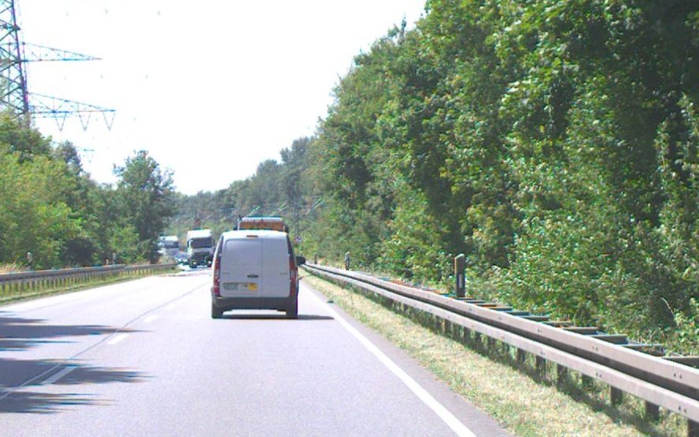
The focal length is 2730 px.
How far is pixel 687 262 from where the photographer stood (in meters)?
37.8

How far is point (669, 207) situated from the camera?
39.9m

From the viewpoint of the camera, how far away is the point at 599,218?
4637cm

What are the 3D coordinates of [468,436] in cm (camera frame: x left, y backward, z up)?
(-92, -2099, -166)

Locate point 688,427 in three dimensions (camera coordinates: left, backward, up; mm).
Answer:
(-2333, -18858, -1434)

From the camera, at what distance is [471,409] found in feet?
79.7

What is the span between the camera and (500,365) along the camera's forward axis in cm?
3042

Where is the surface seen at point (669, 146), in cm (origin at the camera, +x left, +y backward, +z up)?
(-478, -4084, 107)

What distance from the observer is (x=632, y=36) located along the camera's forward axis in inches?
1389

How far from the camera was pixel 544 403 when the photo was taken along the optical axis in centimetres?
2372

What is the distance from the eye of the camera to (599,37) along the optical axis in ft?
115

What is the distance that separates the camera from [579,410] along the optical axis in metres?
22.8
